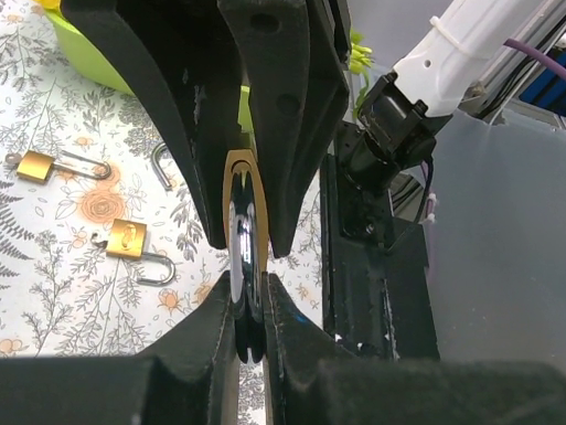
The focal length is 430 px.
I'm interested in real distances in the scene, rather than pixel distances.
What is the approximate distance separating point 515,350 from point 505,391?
548 millimetres

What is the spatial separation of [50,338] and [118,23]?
0.29 meters

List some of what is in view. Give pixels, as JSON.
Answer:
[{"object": "steel shackle", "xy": [242, 248]}]

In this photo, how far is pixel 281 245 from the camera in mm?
190

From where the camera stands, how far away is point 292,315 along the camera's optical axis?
100mm

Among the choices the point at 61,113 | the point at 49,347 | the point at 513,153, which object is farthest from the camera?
the point at 513,153

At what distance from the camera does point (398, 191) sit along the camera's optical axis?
58.8 cm

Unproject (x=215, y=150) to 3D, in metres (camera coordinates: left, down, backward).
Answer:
(0.028, -0.025, -0.178)

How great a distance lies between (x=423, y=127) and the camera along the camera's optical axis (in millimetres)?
457

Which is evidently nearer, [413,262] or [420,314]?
[420,314]

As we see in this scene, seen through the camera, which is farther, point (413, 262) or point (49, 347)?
point (413, 262)

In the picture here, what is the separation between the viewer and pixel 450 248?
0.56m

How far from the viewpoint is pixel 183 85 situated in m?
0.15

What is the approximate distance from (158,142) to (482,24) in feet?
1.12

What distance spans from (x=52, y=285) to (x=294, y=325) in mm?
332

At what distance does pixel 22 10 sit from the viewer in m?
0.54

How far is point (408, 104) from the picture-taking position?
17.88 inches

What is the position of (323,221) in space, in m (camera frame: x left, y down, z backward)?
(-0.047, 0.011, -0.512)
